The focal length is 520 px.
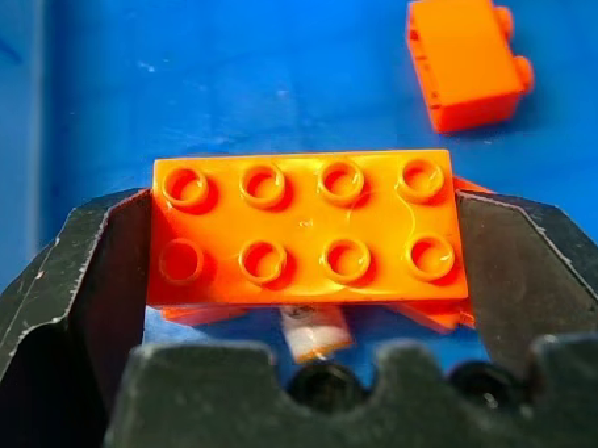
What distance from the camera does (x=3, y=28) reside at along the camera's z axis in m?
0.15

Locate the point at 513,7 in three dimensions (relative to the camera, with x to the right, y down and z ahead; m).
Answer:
(0.065, -0.066, 0.158)

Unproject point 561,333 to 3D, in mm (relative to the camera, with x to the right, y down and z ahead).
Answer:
(35, 15, 72)

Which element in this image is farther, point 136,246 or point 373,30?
point 373,30

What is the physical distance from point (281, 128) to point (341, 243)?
0.07 m

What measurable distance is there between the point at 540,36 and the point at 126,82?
0.13m

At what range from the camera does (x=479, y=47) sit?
0.446 feet

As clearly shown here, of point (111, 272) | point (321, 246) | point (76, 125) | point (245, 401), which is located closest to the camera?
point (245, 401)

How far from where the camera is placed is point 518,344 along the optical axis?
82 mm

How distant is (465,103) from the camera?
0.13 metres

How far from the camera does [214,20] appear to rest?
0.562 ft

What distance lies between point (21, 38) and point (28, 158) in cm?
4.2

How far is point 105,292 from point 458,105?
10.1 centimetres

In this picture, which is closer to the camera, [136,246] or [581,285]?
[581,285]

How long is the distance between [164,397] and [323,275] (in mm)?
50

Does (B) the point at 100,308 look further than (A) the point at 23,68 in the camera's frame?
No

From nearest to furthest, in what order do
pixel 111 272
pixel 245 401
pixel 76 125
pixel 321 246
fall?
1. pixel 245 401
2. pixel 111 272
3. pixel 321 246
4. pixel 76 125

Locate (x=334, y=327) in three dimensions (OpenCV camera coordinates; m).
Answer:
(0.007, 0.022, 0.113)

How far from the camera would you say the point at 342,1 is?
16.6cm

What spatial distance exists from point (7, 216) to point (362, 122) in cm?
10.6

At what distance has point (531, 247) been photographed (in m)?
0.08

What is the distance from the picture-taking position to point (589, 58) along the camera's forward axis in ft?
0.49

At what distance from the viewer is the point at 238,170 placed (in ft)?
0.33
